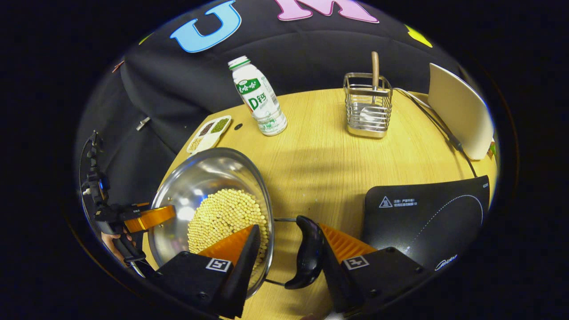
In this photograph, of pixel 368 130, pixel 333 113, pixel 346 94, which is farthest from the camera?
pixel 333 113

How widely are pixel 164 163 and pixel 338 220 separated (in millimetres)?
938

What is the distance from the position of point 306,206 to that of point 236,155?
12.4 centimetres

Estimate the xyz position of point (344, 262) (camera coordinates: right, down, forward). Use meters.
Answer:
(0.036, 0.067, 0.062)

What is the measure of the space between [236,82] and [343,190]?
0.277 meters

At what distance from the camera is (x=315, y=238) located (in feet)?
0.338

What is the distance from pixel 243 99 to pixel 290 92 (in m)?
0.366

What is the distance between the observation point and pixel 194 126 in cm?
67.6

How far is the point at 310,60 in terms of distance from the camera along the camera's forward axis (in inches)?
15.51

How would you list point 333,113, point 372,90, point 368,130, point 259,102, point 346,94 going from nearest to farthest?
point 372,90, point 346,94, point 368,130, point 259,102, point 333,113

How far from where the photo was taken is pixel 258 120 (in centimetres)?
28.9

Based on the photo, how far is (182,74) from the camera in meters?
0.396

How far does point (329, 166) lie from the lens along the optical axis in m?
0.222

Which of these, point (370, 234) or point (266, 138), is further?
point (266, 138)

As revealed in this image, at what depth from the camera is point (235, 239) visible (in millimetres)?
104

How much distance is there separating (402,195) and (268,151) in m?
0.253

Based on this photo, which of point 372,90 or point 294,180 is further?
point 294,180

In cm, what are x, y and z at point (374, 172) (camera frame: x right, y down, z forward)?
(13.6, 1.4, 18.7)

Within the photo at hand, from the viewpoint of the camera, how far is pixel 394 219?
98mm

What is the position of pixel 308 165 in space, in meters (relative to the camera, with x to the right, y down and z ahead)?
(0.038, 0.002, 0.238)

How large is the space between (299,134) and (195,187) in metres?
0.241

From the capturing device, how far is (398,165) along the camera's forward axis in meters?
0.176
